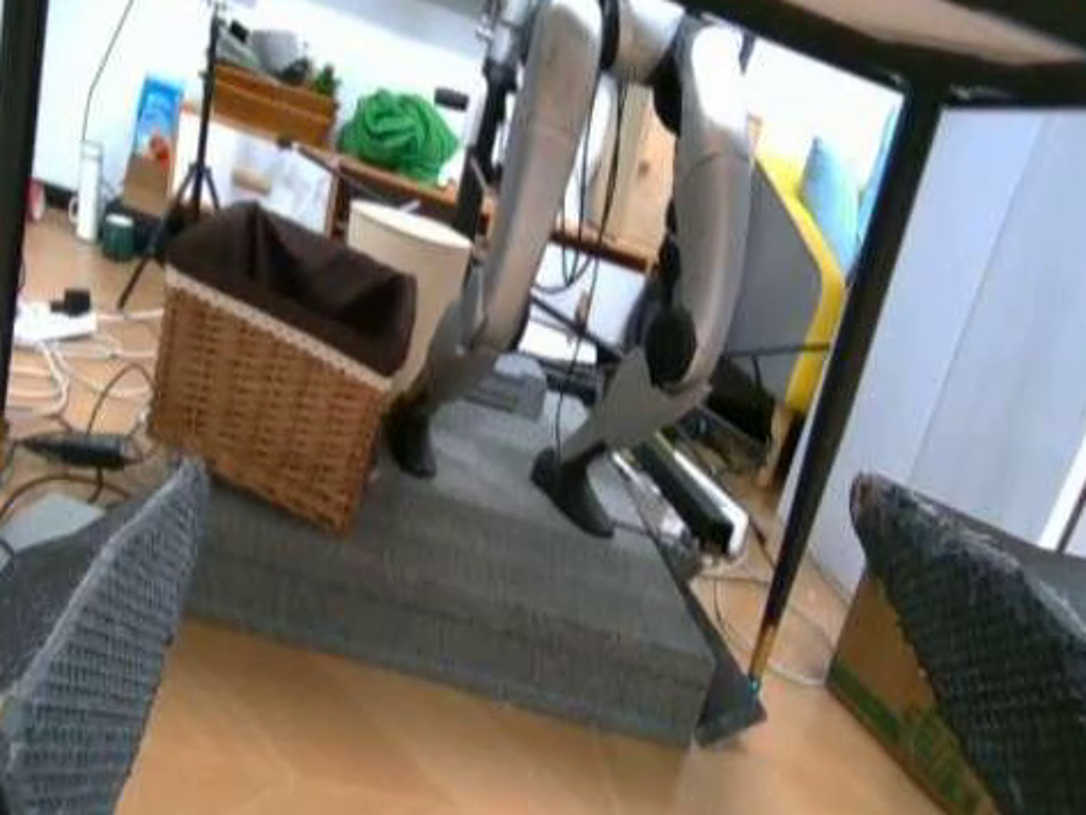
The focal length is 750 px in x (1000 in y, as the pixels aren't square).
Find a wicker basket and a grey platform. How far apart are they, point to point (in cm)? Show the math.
Wicker basket: at (278, 412), depth ~ 98.3 cm
Grey platform: at (462, 584), depth ~ 101.7 cm
Gap in the image plane ~ 29.9 cm
Depth gap = 101.7 - 98.3 = 3.4 cm
Straight-line distance = sqrt(gap in the image plane**2 + depth gap**2) = sqrt(29.9**2 + 3.4**2) = 30.1 cm
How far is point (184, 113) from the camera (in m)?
2.21
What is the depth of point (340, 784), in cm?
83.5
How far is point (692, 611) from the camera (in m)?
1.24
